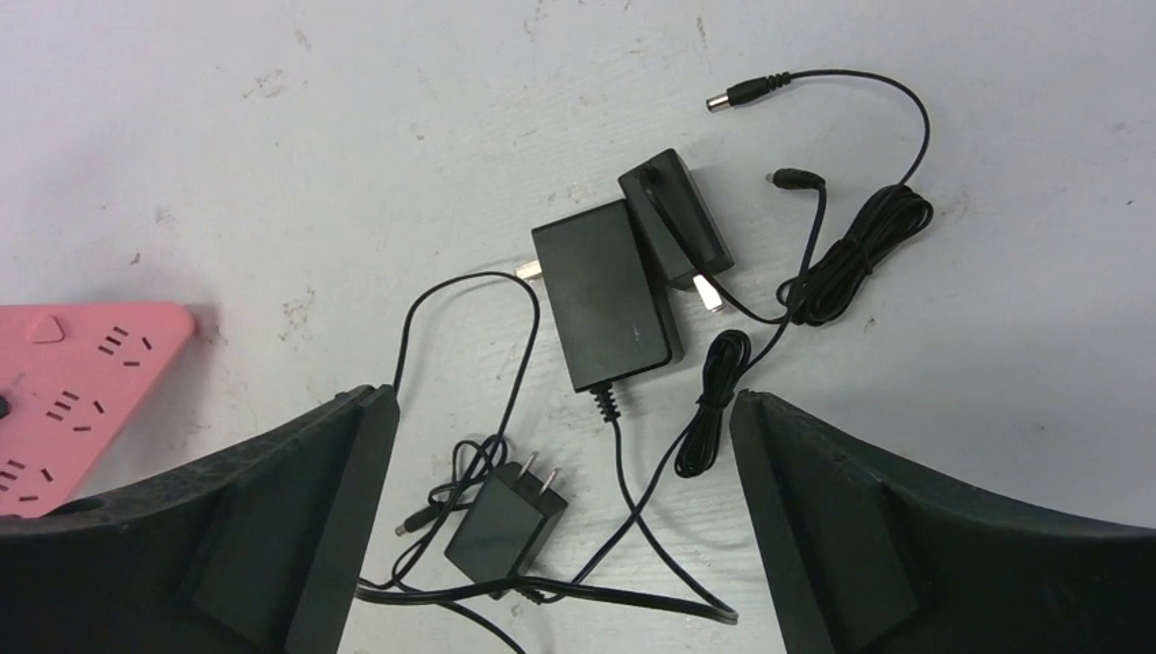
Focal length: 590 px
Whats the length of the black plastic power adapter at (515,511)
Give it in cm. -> 5.3 centimetres
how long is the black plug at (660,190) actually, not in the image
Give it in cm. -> 6.3 centimetres
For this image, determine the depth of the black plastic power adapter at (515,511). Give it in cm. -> 26.2 centimetres
